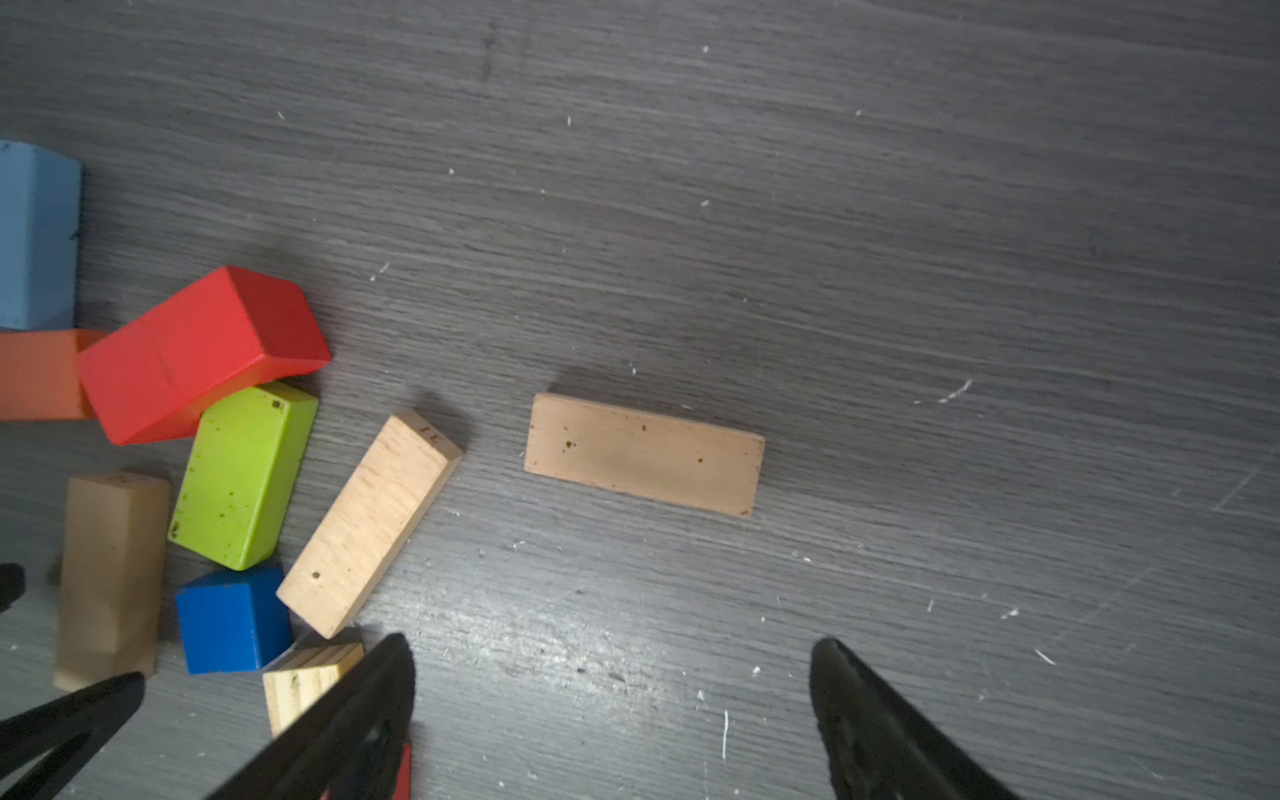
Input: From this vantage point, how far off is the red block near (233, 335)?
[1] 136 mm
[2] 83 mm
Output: [1]
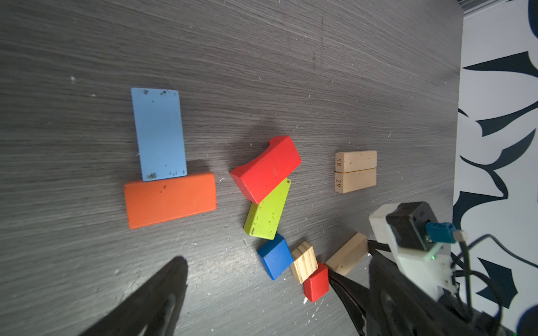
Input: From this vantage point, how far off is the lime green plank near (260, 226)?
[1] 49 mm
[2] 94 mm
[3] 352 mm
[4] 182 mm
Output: [4]
